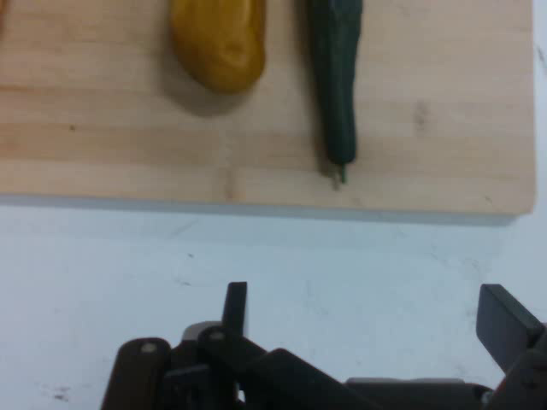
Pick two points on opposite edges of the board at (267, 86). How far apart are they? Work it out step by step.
Real size ≈ 11.8 cm
Edges: (267, 21), (267, 204)
Size in the image = 204 − 21 = 183 px
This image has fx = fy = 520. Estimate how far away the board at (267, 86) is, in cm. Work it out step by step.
Depth = focal length × real size ÷ size in the image = 520 × 11.8 ÷ 183 = 33.5 cm
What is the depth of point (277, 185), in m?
0.326
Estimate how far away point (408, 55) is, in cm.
33.1
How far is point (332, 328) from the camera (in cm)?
32.1
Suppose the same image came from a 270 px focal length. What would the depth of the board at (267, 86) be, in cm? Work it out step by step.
Depth = focal length × real size ÷ size in the image = 270 × 11.8 ÷ 183 = 17.4 cm
